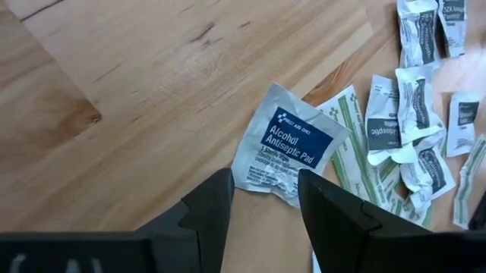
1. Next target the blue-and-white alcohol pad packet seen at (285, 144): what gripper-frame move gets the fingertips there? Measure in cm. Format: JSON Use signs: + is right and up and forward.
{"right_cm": 0.9, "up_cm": 1.2, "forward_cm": 1.4}
